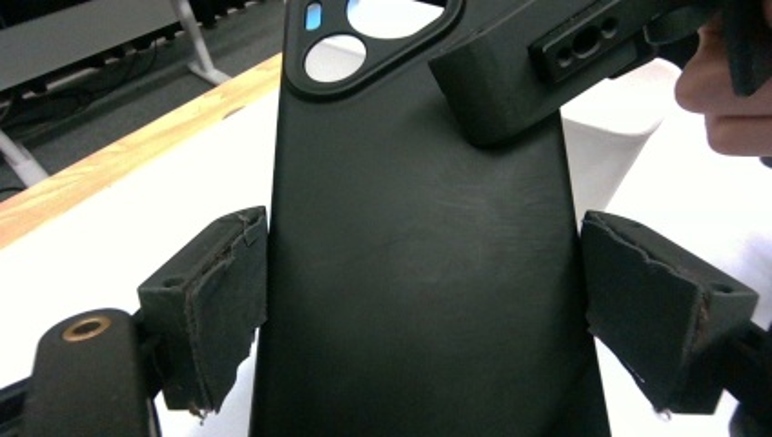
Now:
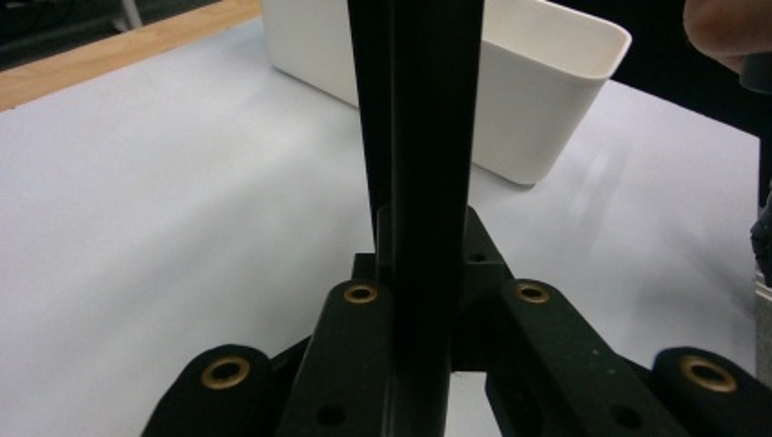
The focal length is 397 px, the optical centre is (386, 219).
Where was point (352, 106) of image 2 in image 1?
hidden
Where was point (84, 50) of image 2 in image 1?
[163, 119]
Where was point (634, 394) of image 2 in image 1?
on the gripper
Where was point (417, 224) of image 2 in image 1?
moved
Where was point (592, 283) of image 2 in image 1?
hidden
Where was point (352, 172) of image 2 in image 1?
hidden
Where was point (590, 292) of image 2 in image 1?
hidden
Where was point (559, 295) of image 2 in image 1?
on the gripper
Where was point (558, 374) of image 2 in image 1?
on the gripper
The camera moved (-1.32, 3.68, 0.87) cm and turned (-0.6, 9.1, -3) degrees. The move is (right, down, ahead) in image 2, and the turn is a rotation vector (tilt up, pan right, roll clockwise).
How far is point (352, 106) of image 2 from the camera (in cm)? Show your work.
Match in image 1: hidden, so can't triangulate
Estimated depth ~ 33.8 cm
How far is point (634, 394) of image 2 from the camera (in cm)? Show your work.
Match in image 1: it moves with the camera, so can't triangulate
Estimated depth ~ 5.1 cm
